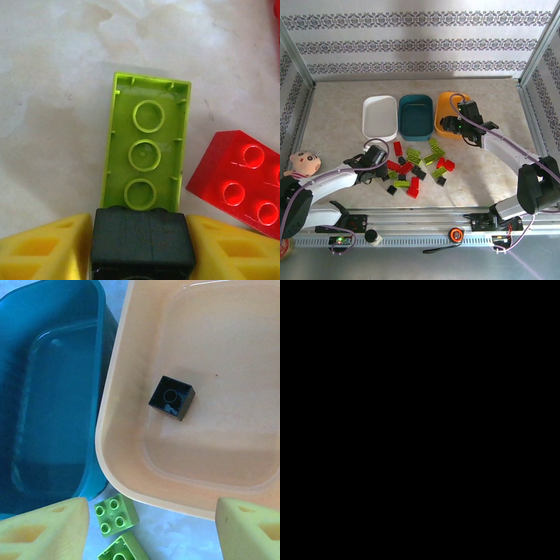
the orange tub at pixel (244, 396) approach depth from the fingertips (meters): 0.134
the teal tub at pixel (52, 396) horizontal offset from tool tip (meters; use signs: + is right): -0.125
sideways move to the orange tub at pixel (244, 396) (meters; use signs: + is right): 0.087
